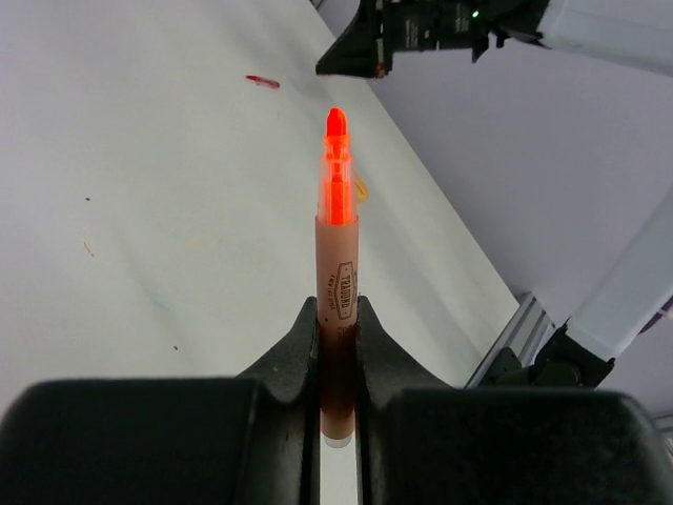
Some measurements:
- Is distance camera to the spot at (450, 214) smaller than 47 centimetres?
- nope
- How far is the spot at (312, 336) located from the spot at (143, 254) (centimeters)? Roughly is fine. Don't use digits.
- twenty-seven centimetres
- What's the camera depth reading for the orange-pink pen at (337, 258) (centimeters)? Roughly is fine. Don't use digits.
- ten centimetres
